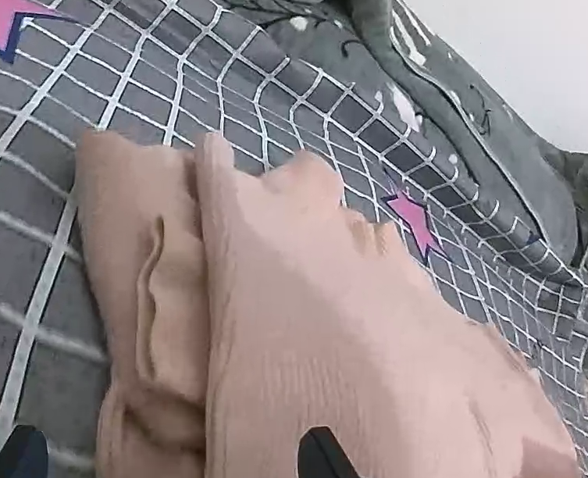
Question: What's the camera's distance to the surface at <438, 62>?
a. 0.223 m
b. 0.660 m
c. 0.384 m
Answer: b

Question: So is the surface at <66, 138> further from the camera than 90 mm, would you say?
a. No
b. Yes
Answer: b

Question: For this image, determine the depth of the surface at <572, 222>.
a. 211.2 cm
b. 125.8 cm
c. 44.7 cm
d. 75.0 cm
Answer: d

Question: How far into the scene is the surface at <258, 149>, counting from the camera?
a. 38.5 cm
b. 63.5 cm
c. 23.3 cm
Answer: a

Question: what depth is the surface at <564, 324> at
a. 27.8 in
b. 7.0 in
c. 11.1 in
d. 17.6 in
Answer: a

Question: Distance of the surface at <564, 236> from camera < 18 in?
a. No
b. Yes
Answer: a

